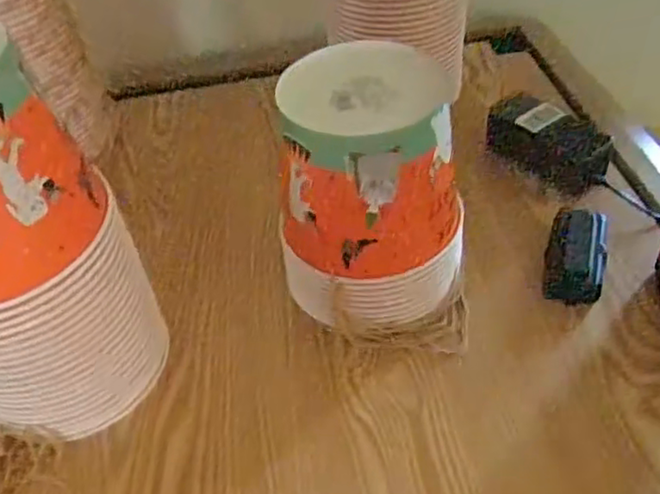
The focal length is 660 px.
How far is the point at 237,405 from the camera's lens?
55.4 cm

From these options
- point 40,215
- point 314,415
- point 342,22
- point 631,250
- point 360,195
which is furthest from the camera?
point 342,22

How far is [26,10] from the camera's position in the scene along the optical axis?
666mm

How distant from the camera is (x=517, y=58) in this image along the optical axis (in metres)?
0.881

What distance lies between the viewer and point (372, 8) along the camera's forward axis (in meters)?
0.830

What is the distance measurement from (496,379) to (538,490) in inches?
3.87

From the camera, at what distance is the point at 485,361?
1.872ft

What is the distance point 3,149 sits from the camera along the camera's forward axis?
1.252ft

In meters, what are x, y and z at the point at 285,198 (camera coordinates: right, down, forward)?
(-0.036, -0.039, 0.534)

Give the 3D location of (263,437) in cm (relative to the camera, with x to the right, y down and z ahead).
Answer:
(-5.4, 15.5, 53.4)

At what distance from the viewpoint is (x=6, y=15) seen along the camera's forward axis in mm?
653

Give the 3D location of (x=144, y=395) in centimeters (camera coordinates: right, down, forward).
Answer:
(-15.8, 12.6, 56.0)

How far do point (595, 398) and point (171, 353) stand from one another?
0.363 m

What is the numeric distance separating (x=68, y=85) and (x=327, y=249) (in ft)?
1.300

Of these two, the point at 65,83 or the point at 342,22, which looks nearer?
the point at 65,83

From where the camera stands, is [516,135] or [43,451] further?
[516,135]

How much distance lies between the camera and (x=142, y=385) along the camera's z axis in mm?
556

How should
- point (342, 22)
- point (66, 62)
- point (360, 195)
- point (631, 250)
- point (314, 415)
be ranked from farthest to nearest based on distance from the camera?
point (342, 22), point (66, 62), point (631, 250), point (314, 415), point (360, 195)

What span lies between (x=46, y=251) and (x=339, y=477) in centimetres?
27.0

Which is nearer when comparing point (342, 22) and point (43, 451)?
point (43, 451)

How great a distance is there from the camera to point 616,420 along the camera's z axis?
1.685 ft

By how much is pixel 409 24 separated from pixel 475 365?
0.444m

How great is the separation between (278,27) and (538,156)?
422 mm
